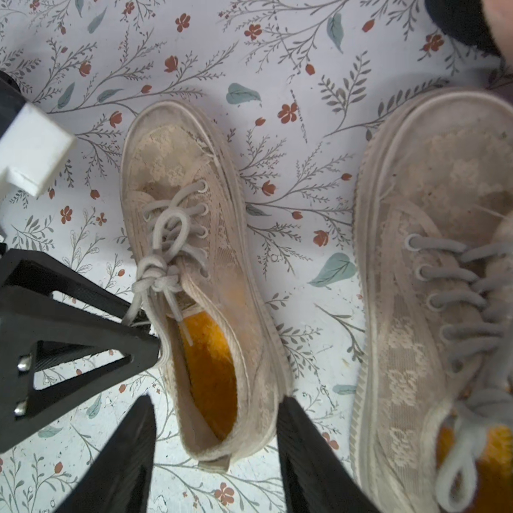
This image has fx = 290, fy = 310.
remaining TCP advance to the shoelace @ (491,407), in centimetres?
Around 1 centimetre forward.
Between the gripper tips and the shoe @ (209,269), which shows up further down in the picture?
In the picture, the gripper tips appear further down.
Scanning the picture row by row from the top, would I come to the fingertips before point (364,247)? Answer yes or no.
No.
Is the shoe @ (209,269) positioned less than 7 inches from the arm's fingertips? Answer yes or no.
yes
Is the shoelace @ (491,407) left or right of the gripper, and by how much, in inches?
Around 4 inches to the right.
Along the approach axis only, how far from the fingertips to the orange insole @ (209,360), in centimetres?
8 centimetres or so.
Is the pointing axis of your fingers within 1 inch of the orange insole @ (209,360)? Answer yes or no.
no
